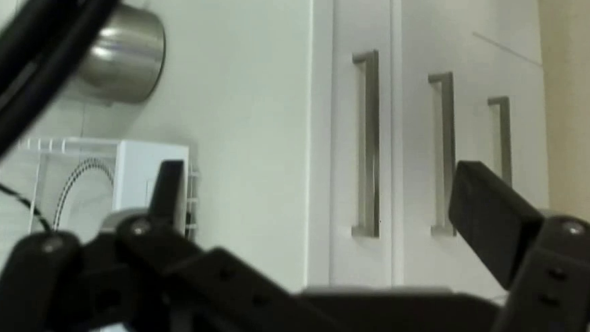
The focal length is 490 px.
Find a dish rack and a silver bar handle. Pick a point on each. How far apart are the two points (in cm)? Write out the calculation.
Dish rack: pixel (65, 178), depth: about 99.9 cm
Silver bar handle: pixel (367, 229), depth: about 61.3 cm
Gap across the image: about 49.8 cm
Depth gap = 99.9 - 61.3 = 38.6 cm
Distance = sqrt(gap across the image^2 + depth gap^2) = sqrt(49.8^2 + 38.6^2) = 63.0 cm
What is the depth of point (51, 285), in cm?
9.4
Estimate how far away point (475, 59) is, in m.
0.85
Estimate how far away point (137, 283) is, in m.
0.11
